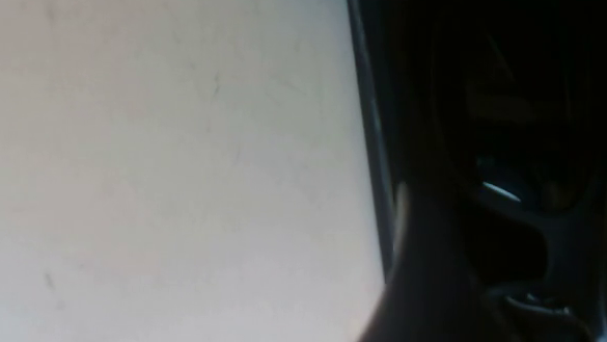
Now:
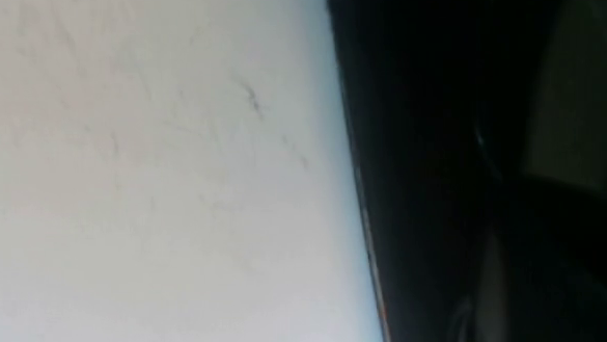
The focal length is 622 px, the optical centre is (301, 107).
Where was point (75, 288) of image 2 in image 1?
[134, 219]
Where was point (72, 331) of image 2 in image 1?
[117, 263]
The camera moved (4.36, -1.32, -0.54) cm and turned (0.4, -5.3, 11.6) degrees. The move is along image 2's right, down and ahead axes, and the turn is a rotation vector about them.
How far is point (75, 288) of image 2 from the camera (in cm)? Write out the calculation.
Same point in image 1: (134, 219)
Lens distortion: small
With the camera's turn undone = (134, 219) rotated by (-0.4, 5.3, -11.6) degrees = (219, 246)
Shift in x = 219 - 75 = 144 px
Pixels from centre = 219 - 301 = -82 px
Depth = (focal length * move right - pixels from centre * move ahead) / shift = (622 * 4.36 - (-82) * (-0.54)) / 144 = (2711.92 - 44.28) / 144 = 2667.64 / 144 = 18.5 cm
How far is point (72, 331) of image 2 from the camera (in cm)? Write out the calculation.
Same point in image 1: (117, 263)
Lens distortion: small
With the camera's turn undone = (117, 263) rotated by (-0.4, 5.3, -11.6) degrees = (212, 292)
Shift in x = 212 - 72 = 140 px
Pixels from centre = 212 - 301 = -89 px
Depth = (focal length * move right - pixels from centre * move ahead) / shift = (622 * 4.36 - (-89) * (-0.54)) / 140 = (2711.92 - 48.06) / 140 = 2663.86 / 140 = 19.0 cm
